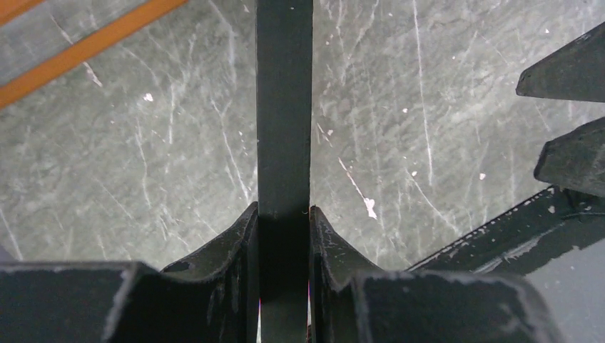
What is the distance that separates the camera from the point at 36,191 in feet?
1.477

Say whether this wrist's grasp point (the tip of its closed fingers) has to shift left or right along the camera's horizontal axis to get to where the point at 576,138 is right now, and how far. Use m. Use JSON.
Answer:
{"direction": "right", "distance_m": 0.084}

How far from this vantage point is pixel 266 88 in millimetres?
107

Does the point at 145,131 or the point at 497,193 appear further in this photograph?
the point at 497,193

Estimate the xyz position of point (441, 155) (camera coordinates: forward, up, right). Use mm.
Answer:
(460, 27, 209)

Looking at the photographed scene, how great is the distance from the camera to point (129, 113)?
1.417ft

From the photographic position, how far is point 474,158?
0.463 m

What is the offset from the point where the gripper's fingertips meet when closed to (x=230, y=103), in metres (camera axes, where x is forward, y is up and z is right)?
(0.285, 0.115, -0.095)

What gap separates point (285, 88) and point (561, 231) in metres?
0.582

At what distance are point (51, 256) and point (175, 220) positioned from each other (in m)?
0.205

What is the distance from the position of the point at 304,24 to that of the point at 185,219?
1.383ft

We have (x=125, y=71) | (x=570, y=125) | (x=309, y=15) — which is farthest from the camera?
(x=570, y=125)

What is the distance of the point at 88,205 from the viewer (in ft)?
1.501

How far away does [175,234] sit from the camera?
0.472 m

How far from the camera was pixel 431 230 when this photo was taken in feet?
1.592

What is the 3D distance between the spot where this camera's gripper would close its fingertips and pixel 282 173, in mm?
40

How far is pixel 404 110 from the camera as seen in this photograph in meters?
0.445

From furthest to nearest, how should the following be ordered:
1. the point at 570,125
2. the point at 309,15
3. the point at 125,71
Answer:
the point at 570,125 > the point at 125,71 > the point at 309,15

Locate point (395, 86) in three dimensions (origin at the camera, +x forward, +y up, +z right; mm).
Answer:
(437, 123, 134)

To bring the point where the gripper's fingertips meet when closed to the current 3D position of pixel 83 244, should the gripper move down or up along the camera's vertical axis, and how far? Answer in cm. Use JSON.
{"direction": "down", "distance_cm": 9.1}

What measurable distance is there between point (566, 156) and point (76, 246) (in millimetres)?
583

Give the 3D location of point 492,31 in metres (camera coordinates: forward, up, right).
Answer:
(0.426, 0.198, 0.267)

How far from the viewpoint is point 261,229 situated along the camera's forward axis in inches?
4.57

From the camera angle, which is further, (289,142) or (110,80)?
(110,80)

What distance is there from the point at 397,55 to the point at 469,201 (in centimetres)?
24.9

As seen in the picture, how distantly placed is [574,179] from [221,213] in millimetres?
432
